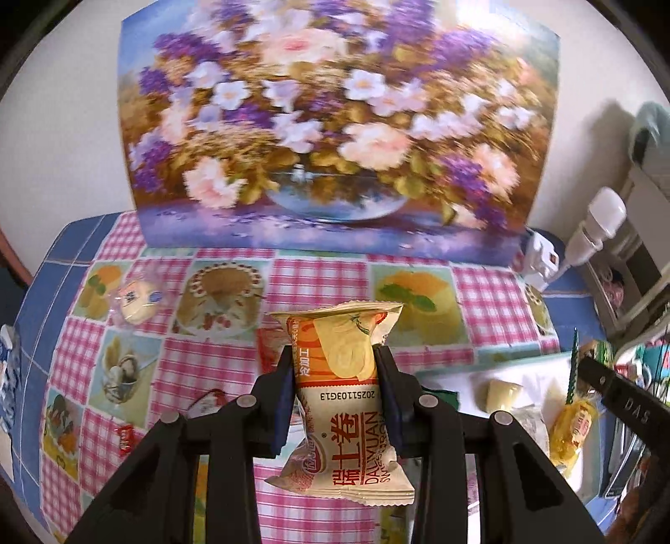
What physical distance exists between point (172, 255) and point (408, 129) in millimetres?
368

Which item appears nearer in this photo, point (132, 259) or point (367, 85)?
point (367, 85)

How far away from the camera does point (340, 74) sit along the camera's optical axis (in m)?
0.201

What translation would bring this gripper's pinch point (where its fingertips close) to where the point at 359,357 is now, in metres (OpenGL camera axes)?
(0.010, 0.008, 0.035)

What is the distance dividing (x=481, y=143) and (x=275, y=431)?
0.336 meters

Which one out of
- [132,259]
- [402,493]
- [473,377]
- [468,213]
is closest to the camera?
[402,493]

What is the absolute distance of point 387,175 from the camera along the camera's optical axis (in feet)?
0.903

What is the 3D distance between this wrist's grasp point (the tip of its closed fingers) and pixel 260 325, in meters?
0.172

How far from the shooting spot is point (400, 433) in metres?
0.066

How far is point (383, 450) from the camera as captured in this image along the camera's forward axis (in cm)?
8.2

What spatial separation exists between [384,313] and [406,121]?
23.3cm

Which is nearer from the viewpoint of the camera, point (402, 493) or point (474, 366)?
point (402, 493)

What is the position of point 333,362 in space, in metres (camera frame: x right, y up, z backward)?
(0.000, -0.029, -0.095)

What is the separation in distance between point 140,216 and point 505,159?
1.727ft

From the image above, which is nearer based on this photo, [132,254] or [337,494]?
[337,494]

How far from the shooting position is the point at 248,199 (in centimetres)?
29.9

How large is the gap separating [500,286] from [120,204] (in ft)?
2.426

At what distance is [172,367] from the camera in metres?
0.244

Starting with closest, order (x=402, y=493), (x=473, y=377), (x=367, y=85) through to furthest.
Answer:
1. (x=402, y=493)
2. (x=367, y=85)
3. (x=473, y=377)

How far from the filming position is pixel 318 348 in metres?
0.099

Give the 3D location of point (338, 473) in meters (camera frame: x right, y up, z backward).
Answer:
(0.002, -0.071, -0.079)

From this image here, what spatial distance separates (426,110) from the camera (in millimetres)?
220

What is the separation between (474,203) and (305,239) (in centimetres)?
23.0

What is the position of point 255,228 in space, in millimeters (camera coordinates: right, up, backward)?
(-105, 78, -325)

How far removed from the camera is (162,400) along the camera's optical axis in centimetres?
22.0

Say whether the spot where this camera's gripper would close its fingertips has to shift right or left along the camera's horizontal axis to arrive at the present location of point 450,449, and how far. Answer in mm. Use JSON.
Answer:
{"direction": "right", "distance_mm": 31}

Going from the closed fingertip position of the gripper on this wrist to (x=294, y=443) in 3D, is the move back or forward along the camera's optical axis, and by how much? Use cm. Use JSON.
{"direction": "forward", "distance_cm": 8.0}
